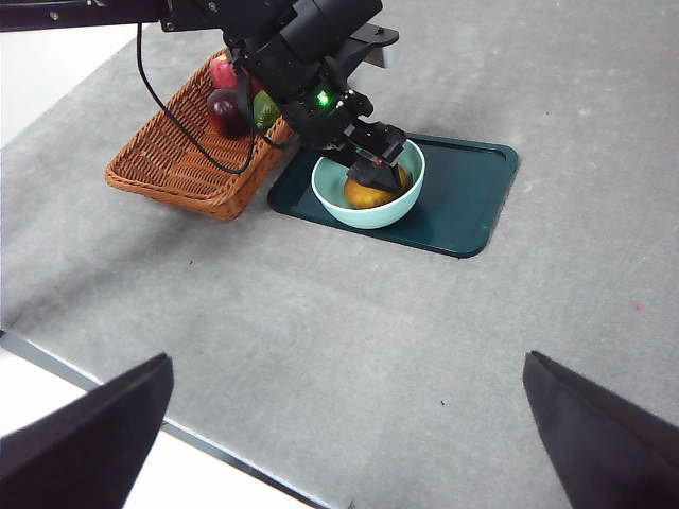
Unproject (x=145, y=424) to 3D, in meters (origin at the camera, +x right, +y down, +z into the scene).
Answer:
(-0.046, 0.039, 0.109)

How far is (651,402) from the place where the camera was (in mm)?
367

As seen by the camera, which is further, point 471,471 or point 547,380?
point 471,471

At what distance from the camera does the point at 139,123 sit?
75.1 centimetres

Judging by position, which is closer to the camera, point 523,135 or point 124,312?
point 124,312

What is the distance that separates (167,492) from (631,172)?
0.540 metres

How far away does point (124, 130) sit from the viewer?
29.38 inches

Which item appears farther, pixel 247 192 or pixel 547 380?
pixel 247 192

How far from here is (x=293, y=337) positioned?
46.4 centimetres

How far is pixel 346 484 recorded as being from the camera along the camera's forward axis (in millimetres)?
375

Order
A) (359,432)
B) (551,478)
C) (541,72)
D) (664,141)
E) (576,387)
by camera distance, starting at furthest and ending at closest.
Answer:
(541,72), (664,141), (359,432), (551,478), (576,387)

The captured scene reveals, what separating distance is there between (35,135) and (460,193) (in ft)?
2.307

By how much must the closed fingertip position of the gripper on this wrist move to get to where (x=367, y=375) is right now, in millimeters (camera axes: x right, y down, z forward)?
(16, 80, 302)

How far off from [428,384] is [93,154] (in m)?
0.608

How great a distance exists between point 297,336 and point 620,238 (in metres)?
0.323

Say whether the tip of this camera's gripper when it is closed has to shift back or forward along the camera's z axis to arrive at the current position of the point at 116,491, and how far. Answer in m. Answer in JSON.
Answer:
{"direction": "back", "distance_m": 0.024}

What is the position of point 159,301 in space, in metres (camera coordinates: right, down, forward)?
(-0.206, 0.053, 0.524)

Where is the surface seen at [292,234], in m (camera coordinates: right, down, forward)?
(-0.064, -0.021, 0.546)

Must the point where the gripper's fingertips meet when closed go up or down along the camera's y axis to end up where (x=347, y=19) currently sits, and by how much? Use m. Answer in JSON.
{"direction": "up", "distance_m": 0.213}

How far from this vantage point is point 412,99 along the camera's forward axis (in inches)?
25.73

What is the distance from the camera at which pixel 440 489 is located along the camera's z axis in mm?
360

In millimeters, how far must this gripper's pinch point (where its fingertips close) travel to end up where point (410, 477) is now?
288

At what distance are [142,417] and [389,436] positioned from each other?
0.315m

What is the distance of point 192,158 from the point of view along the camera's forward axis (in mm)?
656

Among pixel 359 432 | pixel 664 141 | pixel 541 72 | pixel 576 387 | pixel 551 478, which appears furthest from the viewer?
pixel 541 72

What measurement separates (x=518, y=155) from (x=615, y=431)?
50.1 cm

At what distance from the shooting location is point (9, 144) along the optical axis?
78.7 centimetres
